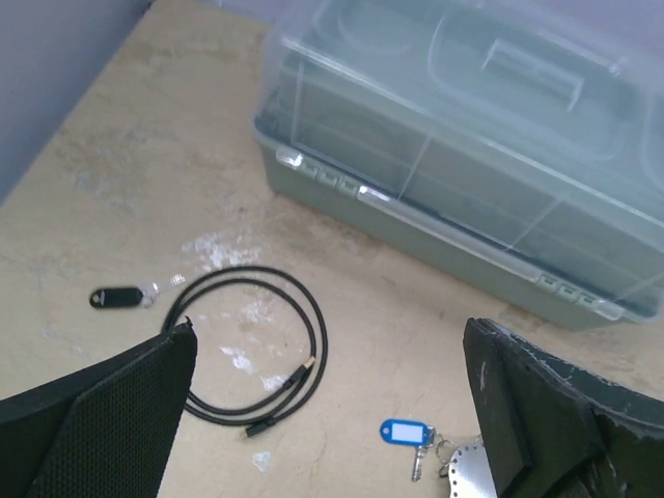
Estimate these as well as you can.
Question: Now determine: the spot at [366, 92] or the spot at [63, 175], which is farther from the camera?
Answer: spot at [63, 175]

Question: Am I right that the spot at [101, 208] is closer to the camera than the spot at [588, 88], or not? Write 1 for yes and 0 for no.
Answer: 0

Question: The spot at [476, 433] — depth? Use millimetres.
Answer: 439

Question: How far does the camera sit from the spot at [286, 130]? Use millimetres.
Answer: 406

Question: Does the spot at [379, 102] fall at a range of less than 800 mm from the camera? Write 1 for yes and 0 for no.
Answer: 1

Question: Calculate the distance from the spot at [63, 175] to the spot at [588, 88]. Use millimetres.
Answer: 529

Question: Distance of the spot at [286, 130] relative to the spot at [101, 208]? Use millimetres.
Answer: 230

